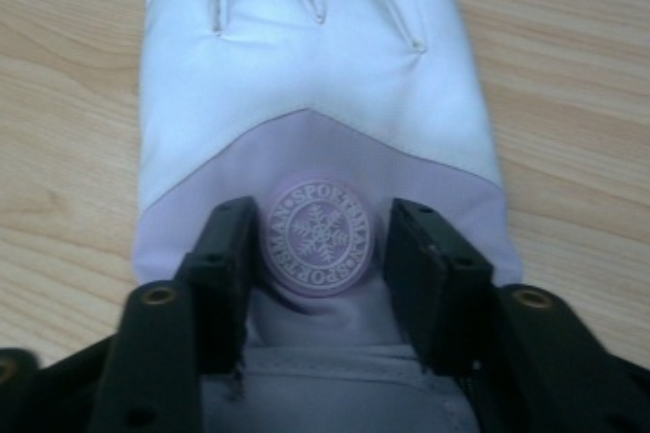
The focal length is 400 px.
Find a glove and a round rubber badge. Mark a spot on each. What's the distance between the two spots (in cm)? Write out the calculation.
Glove: at (312, 110), depth ≈ 10.9 cm
Round rubber badge: at (317, 228), depth ≈ 9.6 cm
Gap across the image ≈ 3.2 cm
Depth gap = 10.9 − 9.6 = 1.3 cm
Straight-line distance = √(gap across the image² + depth gap²) = √(3.2² + 1.3²) = 3.5 cm
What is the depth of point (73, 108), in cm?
15.5
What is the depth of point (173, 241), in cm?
10.0
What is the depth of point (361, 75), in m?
0.116
